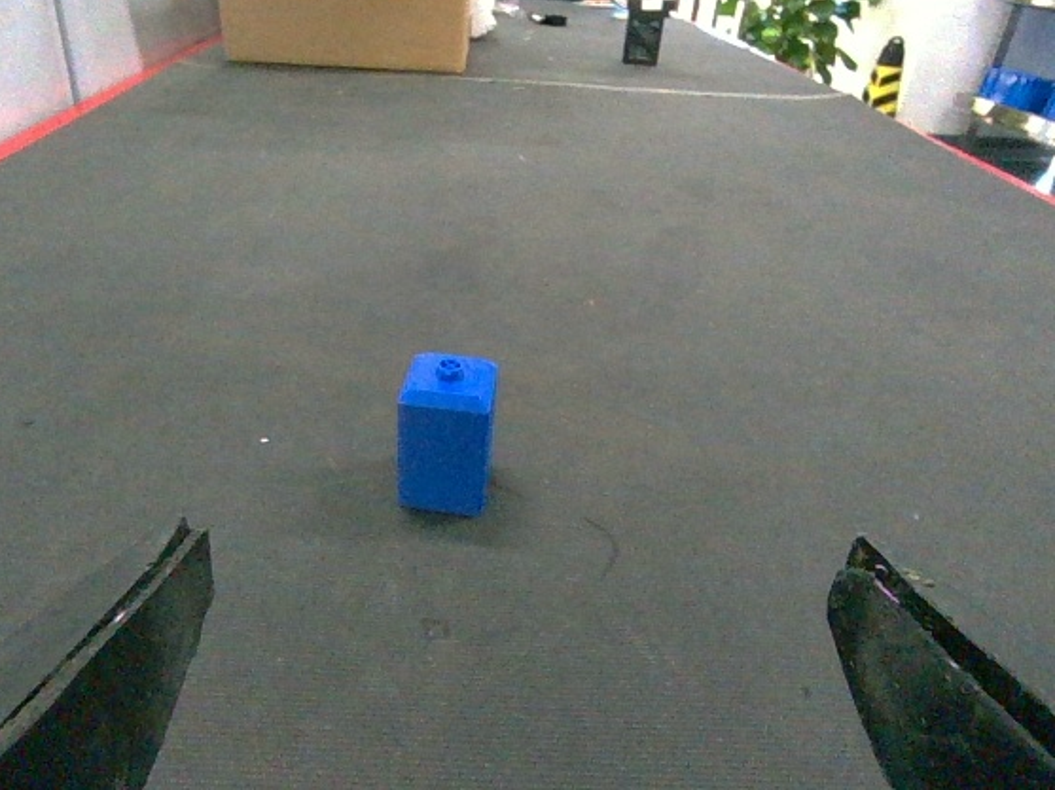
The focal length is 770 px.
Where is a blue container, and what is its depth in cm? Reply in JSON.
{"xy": [446, 400], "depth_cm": 37.0}
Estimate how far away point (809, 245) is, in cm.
76.7
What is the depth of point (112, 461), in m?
0.428
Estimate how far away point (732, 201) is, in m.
0.877
